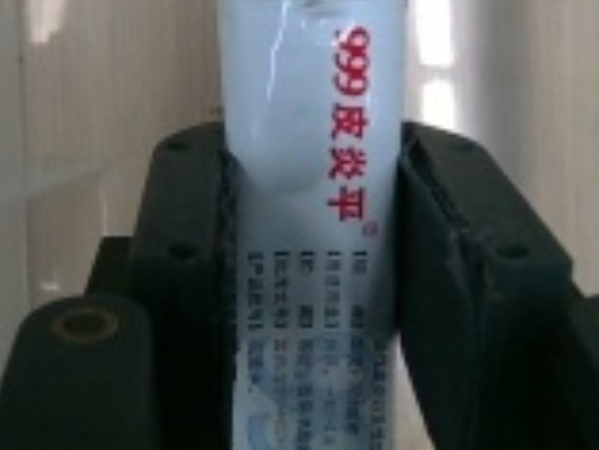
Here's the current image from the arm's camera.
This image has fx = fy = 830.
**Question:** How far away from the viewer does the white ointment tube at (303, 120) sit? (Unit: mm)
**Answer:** 92 millimetres

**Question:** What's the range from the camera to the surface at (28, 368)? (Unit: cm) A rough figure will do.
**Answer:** 7 centimetres

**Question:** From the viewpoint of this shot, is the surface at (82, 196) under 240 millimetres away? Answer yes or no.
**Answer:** yes

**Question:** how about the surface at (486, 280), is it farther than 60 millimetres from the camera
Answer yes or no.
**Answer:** yes

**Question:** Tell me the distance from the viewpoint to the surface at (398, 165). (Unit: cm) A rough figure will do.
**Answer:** 10 centimetres

